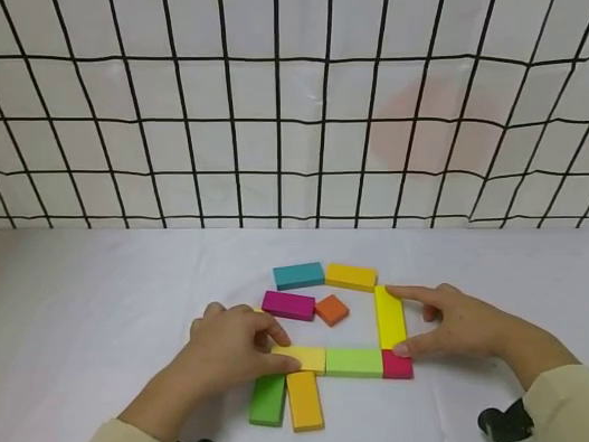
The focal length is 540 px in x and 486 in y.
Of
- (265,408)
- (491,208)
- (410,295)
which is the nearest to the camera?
(265,408)

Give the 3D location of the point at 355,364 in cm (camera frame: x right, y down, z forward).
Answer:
(6.5, 17.0, 59.2)

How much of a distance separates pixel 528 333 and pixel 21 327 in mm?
542

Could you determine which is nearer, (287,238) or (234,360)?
(234,360)

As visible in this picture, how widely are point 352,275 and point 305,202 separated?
0.119 m

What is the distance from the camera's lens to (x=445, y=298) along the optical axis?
59.6cm

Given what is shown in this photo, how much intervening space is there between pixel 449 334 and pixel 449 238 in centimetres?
19.8

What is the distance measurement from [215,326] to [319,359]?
5.08 inches

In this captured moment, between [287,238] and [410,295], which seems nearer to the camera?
[410,295]

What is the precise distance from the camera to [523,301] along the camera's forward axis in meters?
0.637

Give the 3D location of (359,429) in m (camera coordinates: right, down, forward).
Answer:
(0.064, 0.226, 0.547)

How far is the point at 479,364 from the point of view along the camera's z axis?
0.600 metres

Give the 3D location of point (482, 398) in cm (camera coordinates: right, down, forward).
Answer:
(19.5, 20.4, 57.8)

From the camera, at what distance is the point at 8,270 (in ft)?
2.235

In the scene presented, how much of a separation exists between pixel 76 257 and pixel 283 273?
271mm

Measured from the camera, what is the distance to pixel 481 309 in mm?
553

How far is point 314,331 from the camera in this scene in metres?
0.616

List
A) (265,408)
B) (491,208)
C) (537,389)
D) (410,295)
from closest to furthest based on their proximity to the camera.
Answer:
(537,389)
(265,408)
(410,295)
(491,208)

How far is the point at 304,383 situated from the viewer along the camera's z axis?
0.571 meters

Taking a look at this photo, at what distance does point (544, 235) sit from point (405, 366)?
0.975ft

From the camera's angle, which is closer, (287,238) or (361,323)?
(361,323)

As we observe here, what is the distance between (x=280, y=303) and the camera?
2.094ft

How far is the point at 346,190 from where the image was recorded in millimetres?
692
